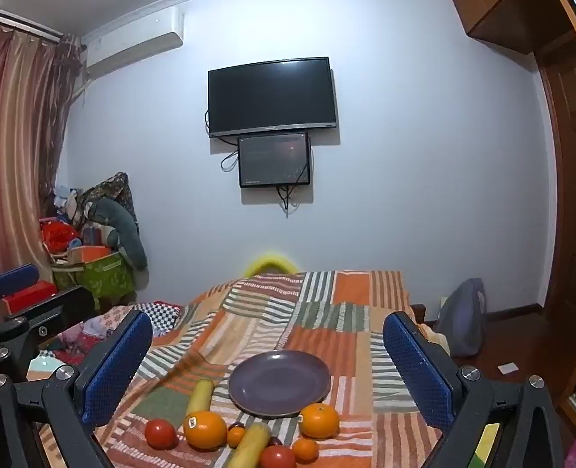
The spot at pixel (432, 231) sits 1513 mm from the camera.
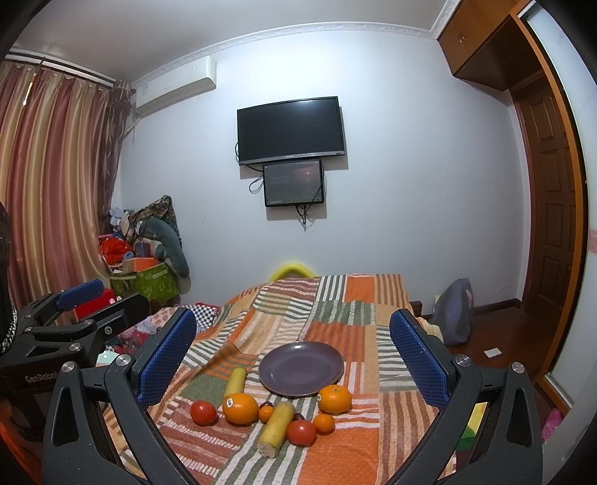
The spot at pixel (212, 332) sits 729 mm from the camera.
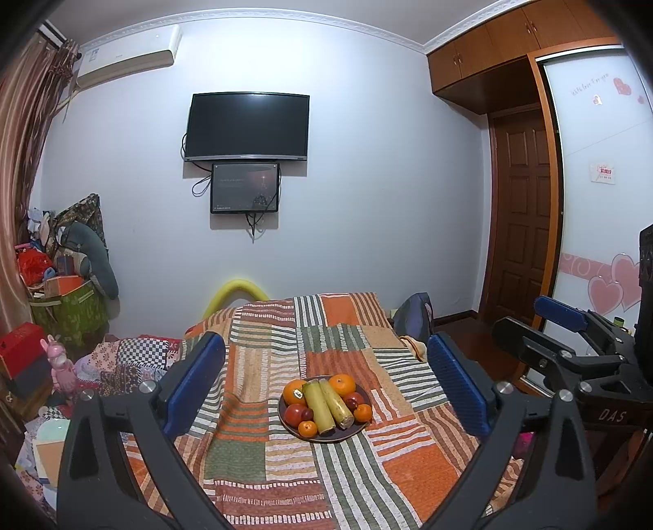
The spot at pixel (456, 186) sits 1871 mm from the camera.
